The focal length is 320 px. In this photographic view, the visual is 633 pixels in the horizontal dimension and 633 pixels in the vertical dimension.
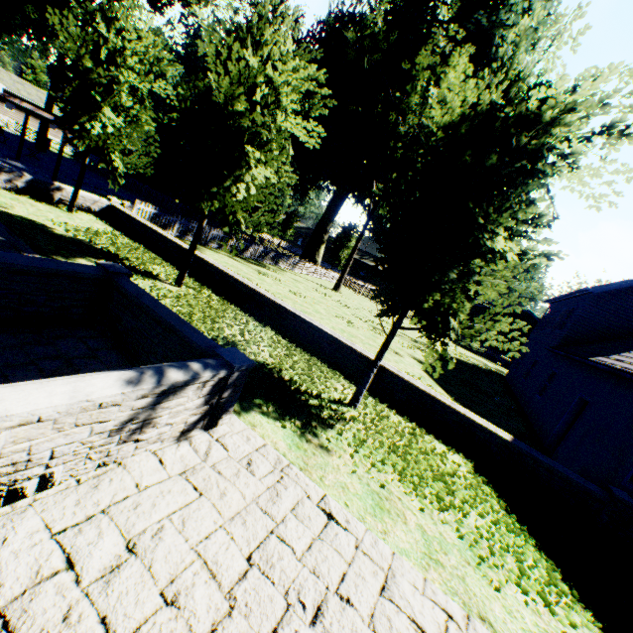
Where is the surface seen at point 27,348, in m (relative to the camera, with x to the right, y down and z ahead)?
(-3.96, 0.44, 4.34)

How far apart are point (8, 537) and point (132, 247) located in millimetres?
11133

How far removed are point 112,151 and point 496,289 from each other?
14.6 meters

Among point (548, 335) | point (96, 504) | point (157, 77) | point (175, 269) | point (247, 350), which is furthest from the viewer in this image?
point (157, 77)

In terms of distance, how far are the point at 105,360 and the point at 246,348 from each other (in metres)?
3.12

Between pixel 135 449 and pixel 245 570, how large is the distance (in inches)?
66.6

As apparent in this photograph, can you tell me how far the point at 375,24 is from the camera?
2672 centimetres

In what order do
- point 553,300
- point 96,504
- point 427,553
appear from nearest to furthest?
point 96,504
point 427,553
point 553,300

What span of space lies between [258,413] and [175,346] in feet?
5.73

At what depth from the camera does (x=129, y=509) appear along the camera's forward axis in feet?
9.67

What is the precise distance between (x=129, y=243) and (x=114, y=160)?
3.75 metres

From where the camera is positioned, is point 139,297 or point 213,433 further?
point 139,297

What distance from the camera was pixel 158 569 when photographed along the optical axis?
2.60 metres

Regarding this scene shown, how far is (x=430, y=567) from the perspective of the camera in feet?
12.8

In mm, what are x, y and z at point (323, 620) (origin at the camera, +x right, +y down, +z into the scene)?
(65, 2679, 2796)

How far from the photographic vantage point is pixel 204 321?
8.07 m

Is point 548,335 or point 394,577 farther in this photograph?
point 548,335

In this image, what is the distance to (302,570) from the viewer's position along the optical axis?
3.13 m

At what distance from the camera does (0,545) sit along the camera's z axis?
2.31m

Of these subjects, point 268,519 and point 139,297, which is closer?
point 268,519

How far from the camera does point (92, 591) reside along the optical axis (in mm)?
2294

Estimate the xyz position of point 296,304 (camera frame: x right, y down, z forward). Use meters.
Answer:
(-1.02, -0.61, 15.80)

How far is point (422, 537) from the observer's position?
432 cm
